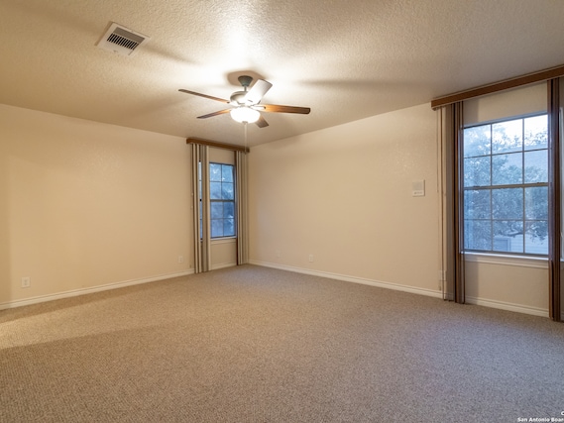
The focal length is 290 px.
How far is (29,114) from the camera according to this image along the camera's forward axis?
12.5 feet

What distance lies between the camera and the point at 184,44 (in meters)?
2.41

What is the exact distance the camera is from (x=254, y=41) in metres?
2.37

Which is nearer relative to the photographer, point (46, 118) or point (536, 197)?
point (536, 197)

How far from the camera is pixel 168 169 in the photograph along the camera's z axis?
5.19 metres

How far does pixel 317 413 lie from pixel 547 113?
3610 mm

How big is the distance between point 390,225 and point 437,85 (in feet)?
6.20

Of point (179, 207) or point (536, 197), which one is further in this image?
point (179, 207)

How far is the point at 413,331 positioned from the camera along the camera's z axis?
274 cm

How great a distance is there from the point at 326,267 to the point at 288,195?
1.55 meters

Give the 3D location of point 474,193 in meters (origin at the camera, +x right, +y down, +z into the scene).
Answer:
(2.41, -0.22, 3.57)

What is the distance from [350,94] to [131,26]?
2.36m

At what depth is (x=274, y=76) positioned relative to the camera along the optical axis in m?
3.00

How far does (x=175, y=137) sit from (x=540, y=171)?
5346 millimetres

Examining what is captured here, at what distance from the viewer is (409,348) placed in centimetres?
241

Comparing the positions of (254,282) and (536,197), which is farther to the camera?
(254,282)

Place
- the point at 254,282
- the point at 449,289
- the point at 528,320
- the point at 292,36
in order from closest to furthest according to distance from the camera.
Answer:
the point at 292,36 → the point at 528,320 → the point at 449,289 → the point at 254,282

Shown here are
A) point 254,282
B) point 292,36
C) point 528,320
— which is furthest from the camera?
point 254,282

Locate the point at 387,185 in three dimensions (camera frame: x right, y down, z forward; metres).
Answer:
(1.54, -0.38, 4.20)

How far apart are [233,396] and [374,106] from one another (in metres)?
3.69

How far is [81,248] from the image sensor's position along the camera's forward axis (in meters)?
4.24

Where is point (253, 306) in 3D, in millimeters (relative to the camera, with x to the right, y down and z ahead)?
(-350, 1163, 3514)

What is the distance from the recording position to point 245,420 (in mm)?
1626
